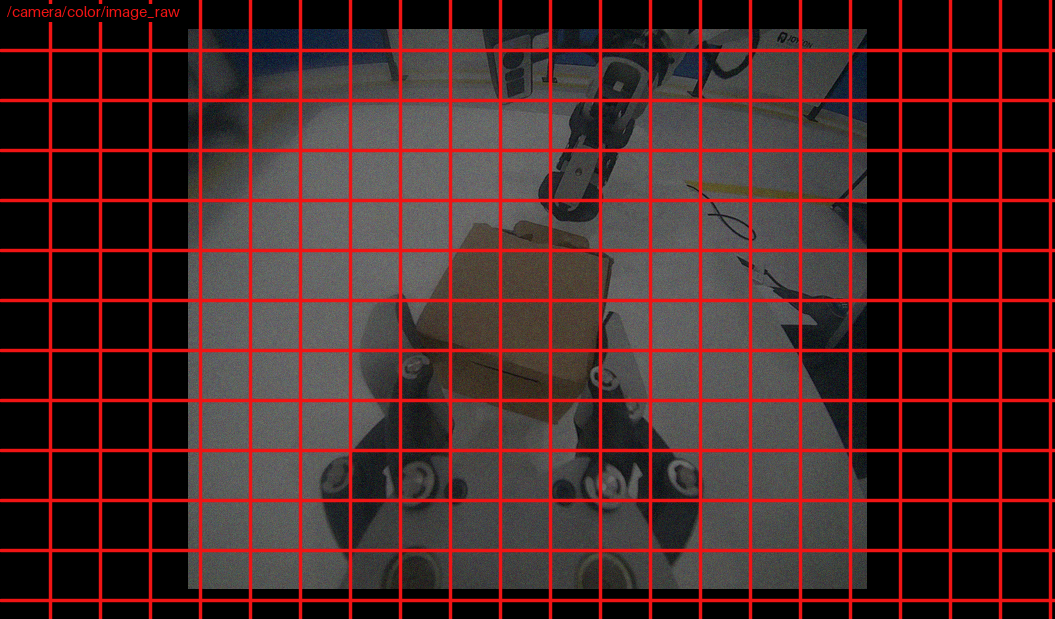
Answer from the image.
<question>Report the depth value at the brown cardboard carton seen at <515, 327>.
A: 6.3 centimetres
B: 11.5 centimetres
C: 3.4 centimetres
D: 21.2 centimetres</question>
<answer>B: 11.5 centimetres</answer>
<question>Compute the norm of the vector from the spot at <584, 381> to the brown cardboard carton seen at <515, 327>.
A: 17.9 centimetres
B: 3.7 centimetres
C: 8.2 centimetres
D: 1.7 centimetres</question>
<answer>B: 3.7 centimetres</answer>
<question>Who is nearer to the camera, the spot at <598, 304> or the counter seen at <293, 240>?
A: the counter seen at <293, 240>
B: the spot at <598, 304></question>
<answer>B: the spot at <598, 304></answer>
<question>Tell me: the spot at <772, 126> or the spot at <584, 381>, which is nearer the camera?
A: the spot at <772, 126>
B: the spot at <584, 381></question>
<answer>B: the spot at <584, 381></answer>
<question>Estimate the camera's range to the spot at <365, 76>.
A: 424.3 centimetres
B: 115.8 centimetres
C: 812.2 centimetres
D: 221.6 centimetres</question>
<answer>D: 221.6 centimetres</answer>
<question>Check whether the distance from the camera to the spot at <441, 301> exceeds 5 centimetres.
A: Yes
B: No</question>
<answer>A: Yes</answer>
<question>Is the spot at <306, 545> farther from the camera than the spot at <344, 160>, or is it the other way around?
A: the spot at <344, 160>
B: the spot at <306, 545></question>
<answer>A: the spot at <344, 160></answer>
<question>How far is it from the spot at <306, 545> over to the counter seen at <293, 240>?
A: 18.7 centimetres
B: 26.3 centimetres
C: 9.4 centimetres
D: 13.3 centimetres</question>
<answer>B: 26.3 centimetres</answer>
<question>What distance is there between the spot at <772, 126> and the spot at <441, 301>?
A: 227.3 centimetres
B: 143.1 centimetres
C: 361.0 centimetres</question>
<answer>C: 361.0 centimetres</answer>
